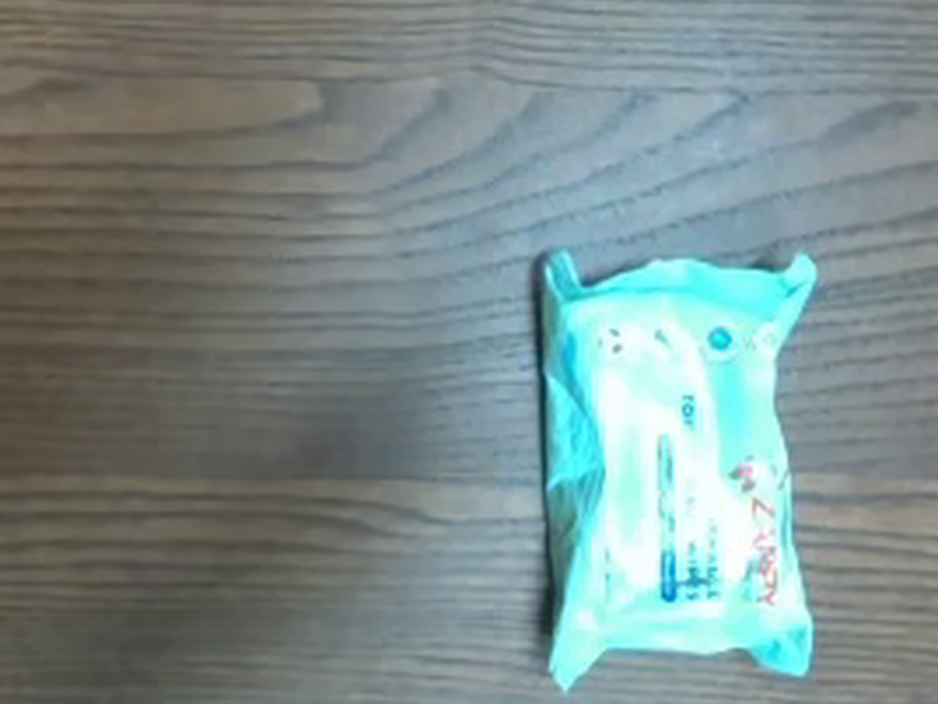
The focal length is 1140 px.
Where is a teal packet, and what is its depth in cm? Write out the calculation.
Position in the image: (666, 443)
Endpoints: (679, 260), (679, 649)
Apparent size = 649 - 260 = 389 px
Actual size ≈ 11.5 cm
Depth = focal length * actual size / apparent size = 1140 * 11.5 / 389 = 33.7 cm
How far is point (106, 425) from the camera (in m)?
0.352
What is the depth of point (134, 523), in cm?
35.2
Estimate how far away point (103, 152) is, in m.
0.350
